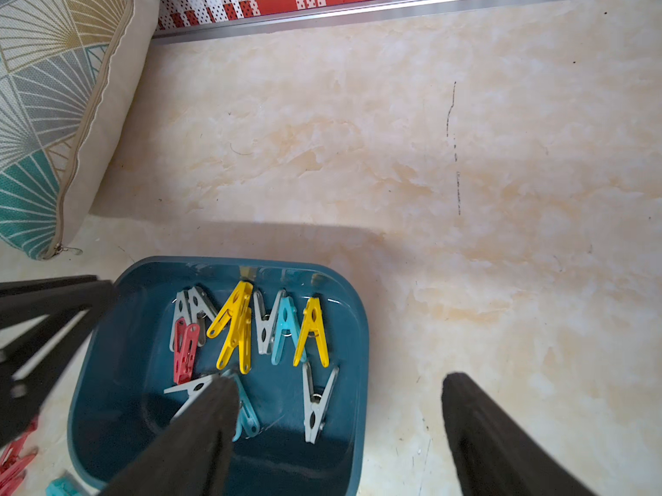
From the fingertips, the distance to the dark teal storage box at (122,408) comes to 0.277 m.
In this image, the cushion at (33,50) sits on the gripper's left.
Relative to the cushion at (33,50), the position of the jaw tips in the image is lower.
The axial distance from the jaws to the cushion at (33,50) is 0.276 m.
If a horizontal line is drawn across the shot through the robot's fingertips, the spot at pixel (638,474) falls below it.
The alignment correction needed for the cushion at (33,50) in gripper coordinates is 0.310 m left and 0.113 m up.
